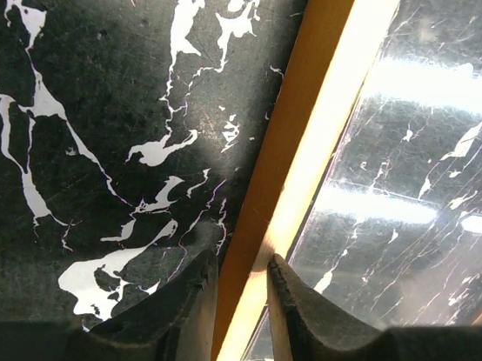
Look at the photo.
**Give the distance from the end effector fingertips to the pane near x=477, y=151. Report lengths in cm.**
14.5 cm

